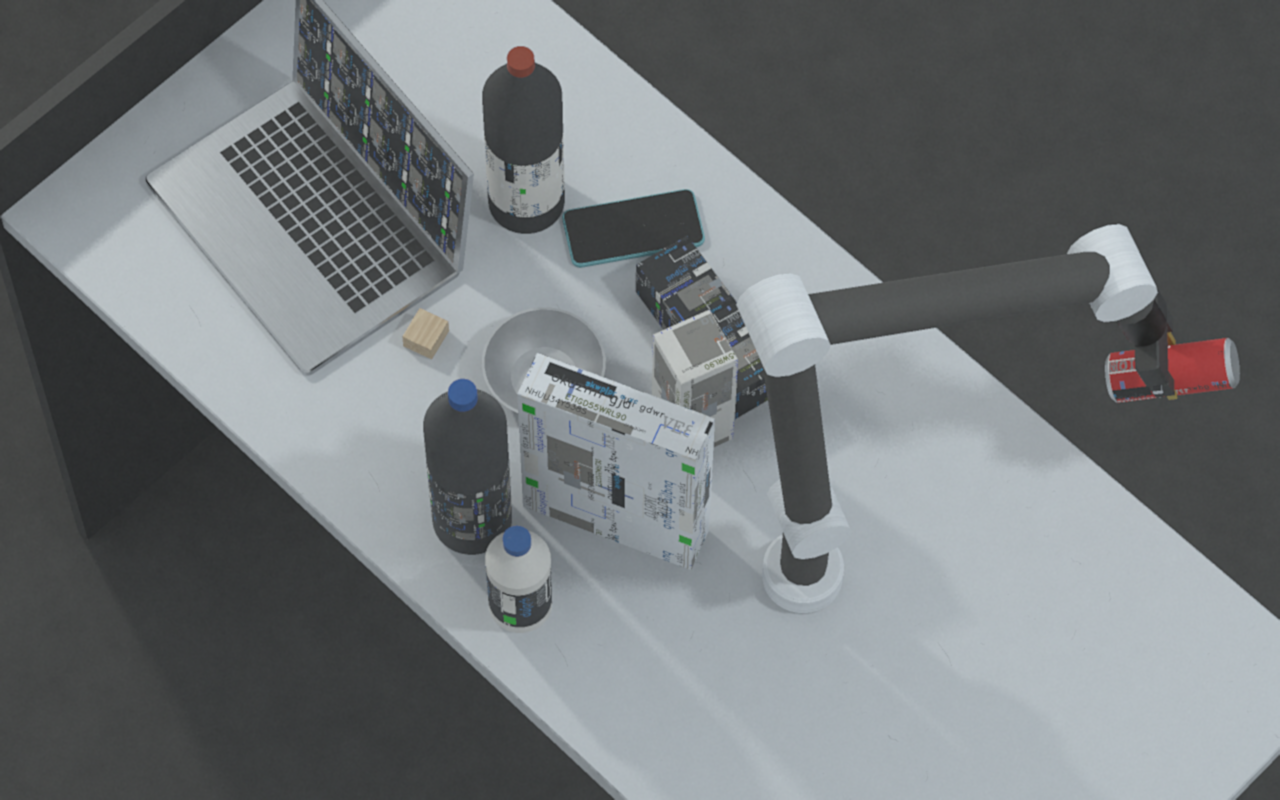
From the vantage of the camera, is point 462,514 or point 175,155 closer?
point 462,514

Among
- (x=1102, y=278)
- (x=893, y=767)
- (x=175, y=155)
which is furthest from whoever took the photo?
(x=175, y=155)

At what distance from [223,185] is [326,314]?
20.7cm

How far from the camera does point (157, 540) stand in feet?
17.086

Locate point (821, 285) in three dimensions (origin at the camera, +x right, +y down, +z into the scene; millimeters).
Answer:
(205, -129, 4389)

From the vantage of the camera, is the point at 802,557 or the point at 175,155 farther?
the point at 175,155

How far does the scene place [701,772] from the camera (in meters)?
4.127

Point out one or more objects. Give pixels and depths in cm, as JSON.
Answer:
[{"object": "box", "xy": [697, 371], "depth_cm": 412.1}]

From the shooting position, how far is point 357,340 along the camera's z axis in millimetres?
4343

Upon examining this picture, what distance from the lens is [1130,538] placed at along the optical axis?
13.950ft

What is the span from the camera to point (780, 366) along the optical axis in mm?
3648

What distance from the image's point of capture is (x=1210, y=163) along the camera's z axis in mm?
5477

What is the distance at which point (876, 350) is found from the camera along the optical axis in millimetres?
4353

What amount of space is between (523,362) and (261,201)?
14.22 inches

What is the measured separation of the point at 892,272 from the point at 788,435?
159.0cm

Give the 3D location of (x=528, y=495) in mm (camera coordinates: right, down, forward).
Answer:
(-121, 104, 4231)

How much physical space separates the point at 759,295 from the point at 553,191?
0.758m

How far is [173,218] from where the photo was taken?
174.11 inches
